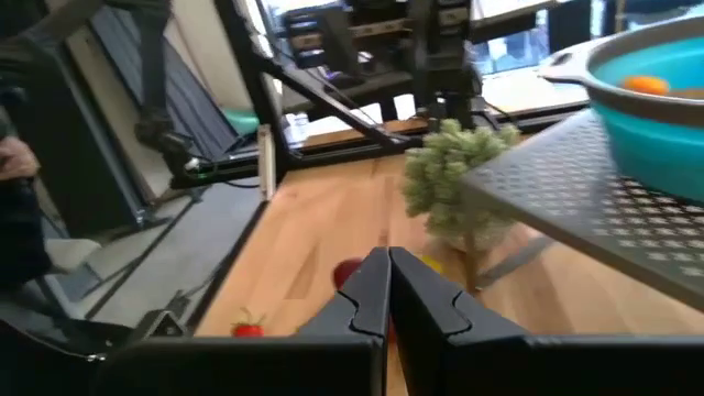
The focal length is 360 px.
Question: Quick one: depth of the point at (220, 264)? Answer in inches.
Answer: 20.5

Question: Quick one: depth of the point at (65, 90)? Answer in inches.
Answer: 90.7

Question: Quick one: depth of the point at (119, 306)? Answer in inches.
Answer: 73.3

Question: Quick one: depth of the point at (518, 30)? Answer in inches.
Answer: 37.0

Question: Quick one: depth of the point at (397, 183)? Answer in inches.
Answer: 23.8

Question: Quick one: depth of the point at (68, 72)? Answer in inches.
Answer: 89.8

